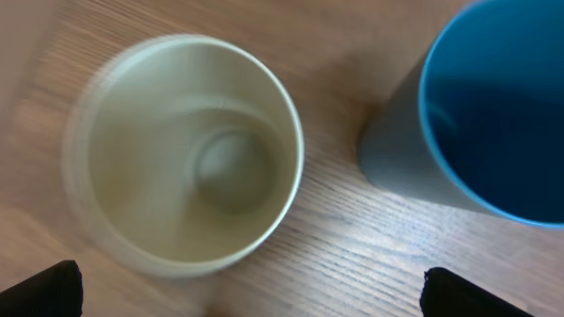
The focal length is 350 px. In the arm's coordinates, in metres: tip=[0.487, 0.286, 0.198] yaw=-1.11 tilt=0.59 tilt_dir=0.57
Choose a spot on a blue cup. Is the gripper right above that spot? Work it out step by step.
Blue cup: pixel (478, 143)
Where the gripper would land: (271, 227)
Error right in the image ≈ 0.138 m
Error up in the image ≈ 0.061 m
Image right, in the arm's axes = (cos(yaw), sin(yaw)) = (cos(-1.11), sin(-1.11)) = (0.445, -0.896)
Image up, in the arm's axes = (-sin(yaw), cos(yaw)) = (0.896, 0.445)
Move = error right · image right + error up · image up = 0.138 · (0.445, -0.896) + 0.061 · (0.896, 0.445) = (0.116, -0.097) m
New position = tip + move = (0.487, 0.286) + (0.116, -0.097) = (0.603, 0.189) m
Distance to move = √(0.116² + (-0.097)²) = 0.151 m
Lined up (within 0.02 m)? 0.151 ≥ 0.02, so no
